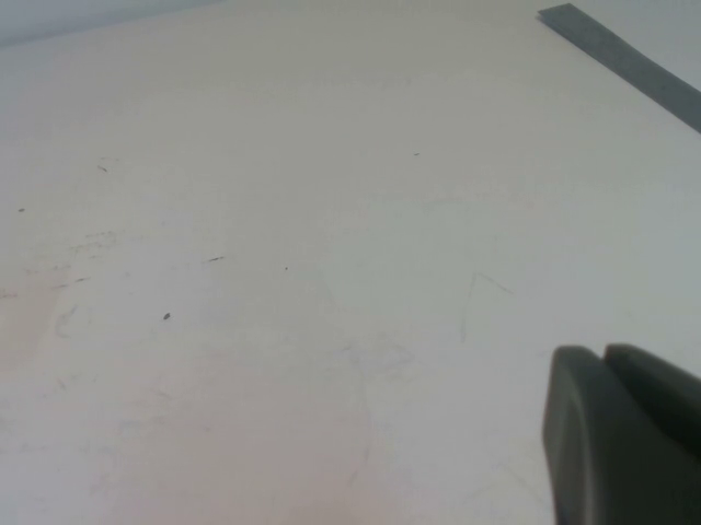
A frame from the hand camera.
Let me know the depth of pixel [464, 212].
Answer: ~15.5 inches
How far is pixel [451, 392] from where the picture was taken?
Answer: ~11.7 inches
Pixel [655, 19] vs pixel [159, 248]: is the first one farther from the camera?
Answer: Yes
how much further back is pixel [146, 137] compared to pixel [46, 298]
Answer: ~5.4 inches
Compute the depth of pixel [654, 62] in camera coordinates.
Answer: ~19.5 inches
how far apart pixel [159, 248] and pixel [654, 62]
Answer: ~14.9 inches
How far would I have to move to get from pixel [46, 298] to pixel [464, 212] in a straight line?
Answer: ~10.0 inches
